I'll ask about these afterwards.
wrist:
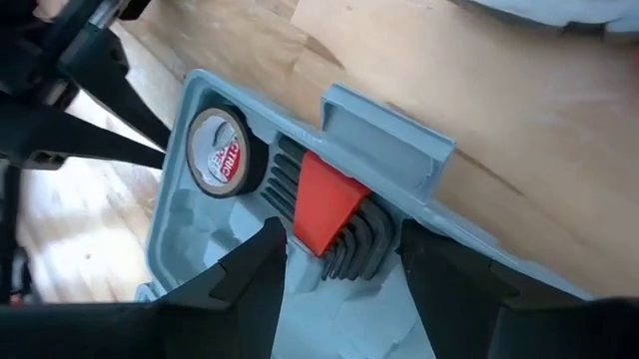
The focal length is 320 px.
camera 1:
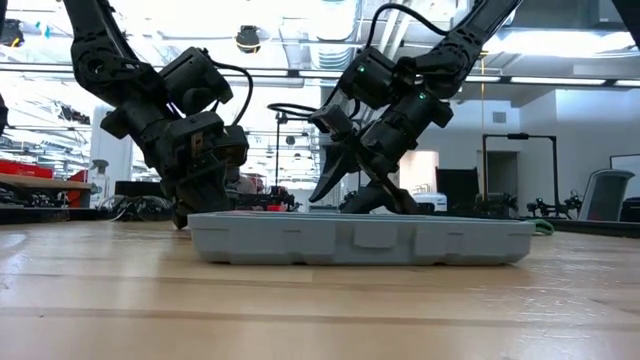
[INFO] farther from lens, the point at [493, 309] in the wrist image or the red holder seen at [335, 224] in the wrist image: the red holder seen at [335, 224] in the wrist image
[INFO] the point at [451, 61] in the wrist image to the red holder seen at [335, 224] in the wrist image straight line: 6.2 centimeters
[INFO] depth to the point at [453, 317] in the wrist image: 7.5 centimeters
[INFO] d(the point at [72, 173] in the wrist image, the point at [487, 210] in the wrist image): 34.7 centimeters
